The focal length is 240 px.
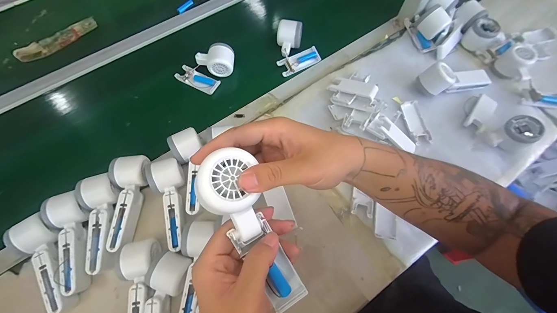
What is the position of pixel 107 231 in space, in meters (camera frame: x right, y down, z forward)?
(-0.293, 0.129, 0.416)

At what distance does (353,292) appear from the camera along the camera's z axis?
416 mm

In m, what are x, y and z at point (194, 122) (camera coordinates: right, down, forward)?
(-0.185, -0.076, 0.534)

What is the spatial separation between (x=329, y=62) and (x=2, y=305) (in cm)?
78.3

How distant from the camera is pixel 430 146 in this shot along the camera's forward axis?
51.3 cm

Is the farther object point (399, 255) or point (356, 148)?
point (399, 255)

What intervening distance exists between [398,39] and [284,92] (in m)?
0.32

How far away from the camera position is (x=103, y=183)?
16.83 inches

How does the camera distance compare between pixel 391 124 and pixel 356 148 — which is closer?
pixel 356 148

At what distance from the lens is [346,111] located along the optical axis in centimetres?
51.9

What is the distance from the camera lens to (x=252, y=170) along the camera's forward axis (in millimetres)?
205

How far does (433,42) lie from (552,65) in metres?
0.33

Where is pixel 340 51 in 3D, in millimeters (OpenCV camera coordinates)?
(158, -266, 612)

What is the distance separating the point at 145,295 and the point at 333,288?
1.002 ft

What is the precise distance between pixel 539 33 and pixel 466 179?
2.144ft

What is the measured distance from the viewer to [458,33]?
22.91 inches

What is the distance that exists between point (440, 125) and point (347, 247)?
0.33 m

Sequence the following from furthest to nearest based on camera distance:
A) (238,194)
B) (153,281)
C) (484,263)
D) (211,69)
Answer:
(211,69) > (153,281) > (484,263) > (238,194)

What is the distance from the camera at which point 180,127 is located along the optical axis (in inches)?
20.76

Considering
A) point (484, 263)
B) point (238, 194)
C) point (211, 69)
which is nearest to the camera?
point (238, 194)

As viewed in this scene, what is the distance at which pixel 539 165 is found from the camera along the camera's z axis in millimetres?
638

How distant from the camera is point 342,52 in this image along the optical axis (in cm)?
60.9

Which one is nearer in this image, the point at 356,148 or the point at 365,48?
the point at 356,148
